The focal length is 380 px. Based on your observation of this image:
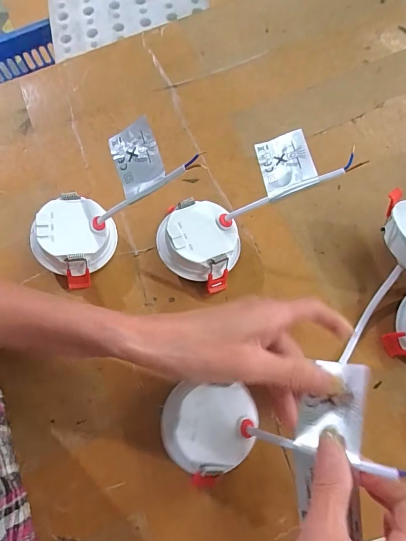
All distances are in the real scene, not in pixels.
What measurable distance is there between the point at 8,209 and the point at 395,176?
0.369 meters

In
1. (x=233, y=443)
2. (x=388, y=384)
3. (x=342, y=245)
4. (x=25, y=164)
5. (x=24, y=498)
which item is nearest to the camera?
(x=24, y=498)

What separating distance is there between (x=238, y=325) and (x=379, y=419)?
6.00 inches

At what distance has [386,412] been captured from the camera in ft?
0.978

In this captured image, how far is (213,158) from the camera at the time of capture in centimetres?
36.6

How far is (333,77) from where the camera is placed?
0.390 meters

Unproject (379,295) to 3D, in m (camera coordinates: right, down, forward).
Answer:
(0.147, 0.021, 0.319)

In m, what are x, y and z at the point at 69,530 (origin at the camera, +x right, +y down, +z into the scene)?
(-0.097, 0.189, 0.276)

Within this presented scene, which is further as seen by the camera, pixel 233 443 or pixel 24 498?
pixel 233 443

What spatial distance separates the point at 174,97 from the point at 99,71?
8.9cm

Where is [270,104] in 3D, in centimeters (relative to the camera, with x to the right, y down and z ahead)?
(6.8, -16.8, 38.6)

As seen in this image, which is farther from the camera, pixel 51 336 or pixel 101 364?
pixel 101 364

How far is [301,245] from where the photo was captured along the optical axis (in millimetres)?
342

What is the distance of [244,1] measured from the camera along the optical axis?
421 mm

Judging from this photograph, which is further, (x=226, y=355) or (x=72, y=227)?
(x=72, y=227)

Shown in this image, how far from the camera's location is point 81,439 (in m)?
0.296

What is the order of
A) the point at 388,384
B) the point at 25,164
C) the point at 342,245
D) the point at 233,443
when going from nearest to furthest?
1. the point at 233,443
2. the point at 388,384
3. the point at 342,245
4. the point at 25,164

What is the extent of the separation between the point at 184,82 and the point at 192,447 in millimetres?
345

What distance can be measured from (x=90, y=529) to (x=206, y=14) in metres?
0.495

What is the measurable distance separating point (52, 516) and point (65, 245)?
204 millimetres

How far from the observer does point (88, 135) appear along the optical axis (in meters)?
0.390

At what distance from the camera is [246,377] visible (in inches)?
9.05

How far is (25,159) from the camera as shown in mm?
378
